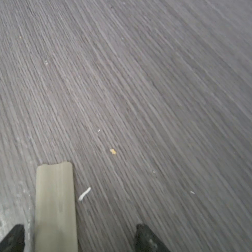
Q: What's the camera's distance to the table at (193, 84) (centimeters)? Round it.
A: The depth is 14cm.
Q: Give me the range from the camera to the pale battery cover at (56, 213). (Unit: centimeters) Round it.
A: I'd estimate 9cm.
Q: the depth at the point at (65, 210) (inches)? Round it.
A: I'd say 4in.
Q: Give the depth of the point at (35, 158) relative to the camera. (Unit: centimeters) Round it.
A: Looks like 11cm.
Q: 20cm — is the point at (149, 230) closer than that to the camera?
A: Yes
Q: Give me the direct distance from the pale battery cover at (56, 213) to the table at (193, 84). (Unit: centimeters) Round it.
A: Around 12cm.
